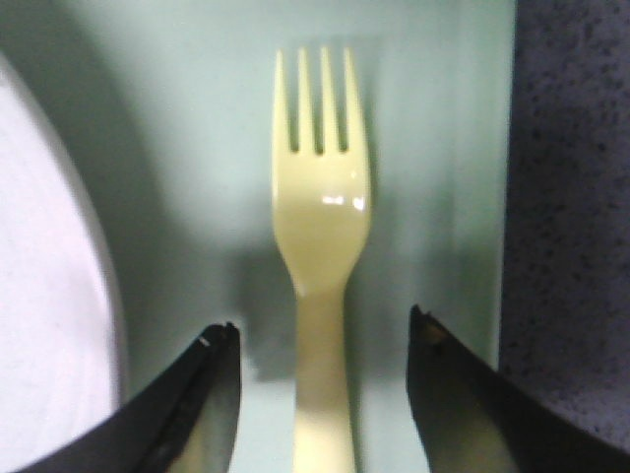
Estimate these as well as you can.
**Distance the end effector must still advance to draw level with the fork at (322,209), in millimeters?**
17

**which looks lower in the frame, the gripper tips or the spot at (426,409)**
The spot at (426,409).

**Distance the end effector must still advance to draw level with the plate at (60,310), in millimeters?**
12

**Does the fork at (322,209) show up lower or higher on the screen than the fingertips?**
Higher.

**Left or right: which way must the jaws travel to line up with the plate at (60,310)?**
left

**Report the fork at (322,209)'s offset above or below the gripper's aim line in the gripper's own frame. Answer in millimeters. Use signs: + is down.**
-32

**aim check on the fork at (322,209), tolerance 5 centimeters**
Yep.

